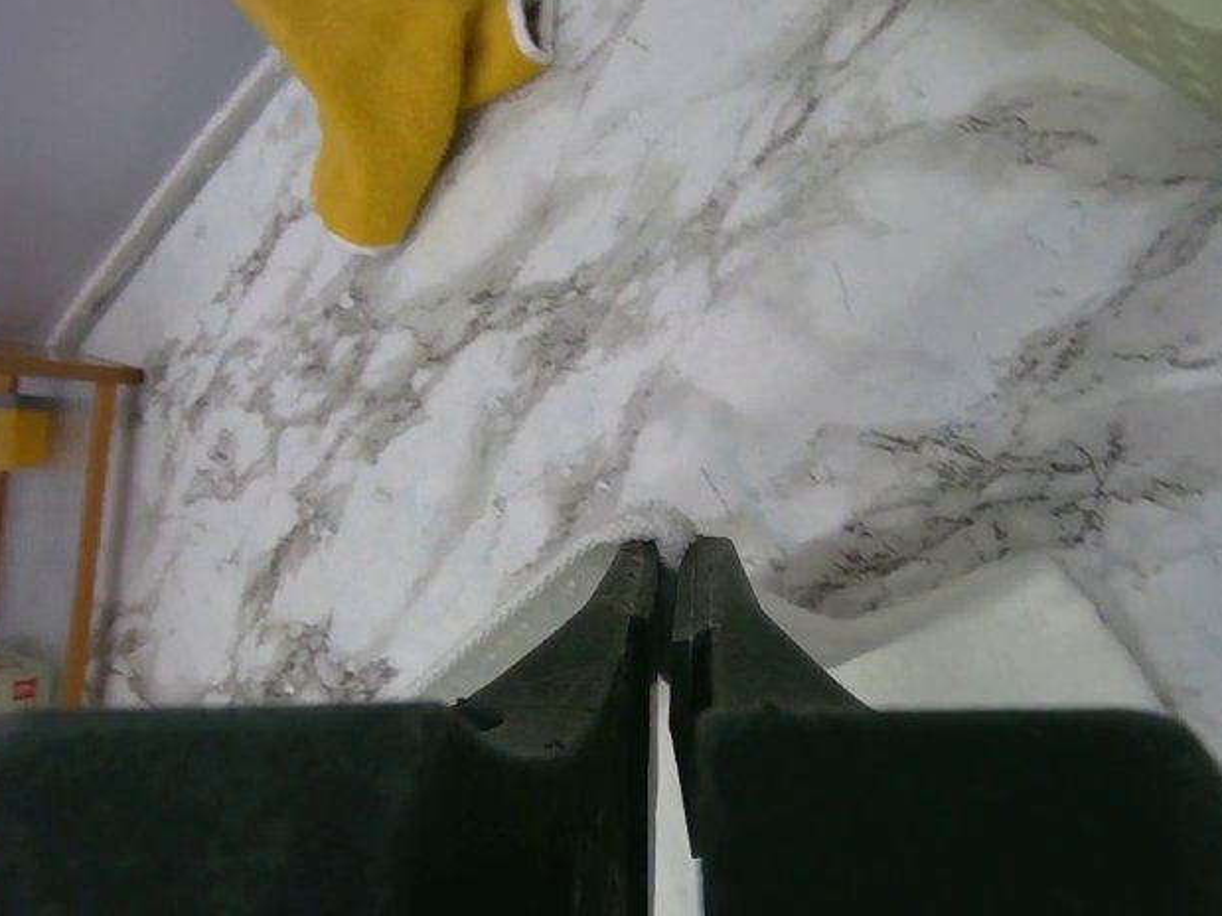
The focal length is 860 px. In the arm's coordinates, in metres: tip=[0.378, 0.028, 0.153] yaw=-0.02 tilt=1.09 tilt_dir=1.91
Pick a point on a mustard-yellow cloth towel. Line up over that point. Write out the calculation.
Mustard-yellow cloth towel: at (409, 42)
Spot straight below the gripper: (944, 542)
Gap right in the image ≈ -0.204 m
Gap up in the image ≈ 0.209 m
Image right, in the arm's axes = (cos(yaw), sin(yaw)) = (cos(-0.02), sin(-0.02)) = (1.000, -0.020)
Image up, in the arm's axes = (-sin(yaw), cos(yaw)) = (0.020, 1.000)
Move = gap right * image right + gap up * image up = -0.204 * (1.000, -0.020) + 0.209 * (0.020, 1.000) = (-0.200, 0.213) m
Goal = tip + move = (0.378, 0.028) + (-0.200, 0.213) = (0.178, 0.241) m
Distance to move = sqrt((-0.200)^2 + 0.213^2) = 0.292 m
Lined up before the move (within 0.02 m)? 0.292 >= 0.02, so no
